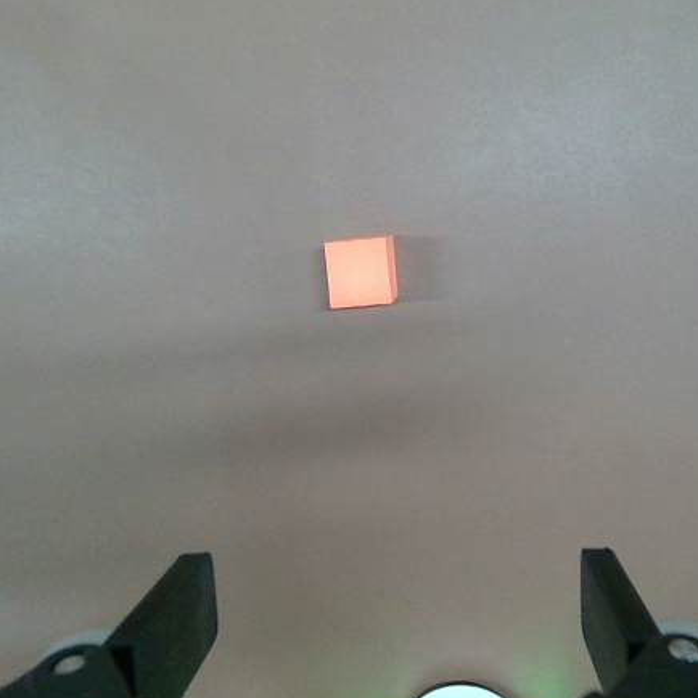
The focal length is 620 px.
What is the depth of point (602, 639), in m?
0.131
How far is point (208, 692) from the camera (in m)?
0.758
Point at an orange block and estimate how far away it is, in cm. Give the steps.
Pixel: (359, 264)
Endpoints: (327, 276), (394, 269)
Apparent size = sqrt((394 - 327)**2 + (276 - 269)**2) = 67 px
True size ~ 6.7 cm
Distance from the camera = focal length * true size / apparent size = 620 * 6.7 / 67 = 62.0 cm
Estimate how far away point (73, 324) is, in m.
0.677
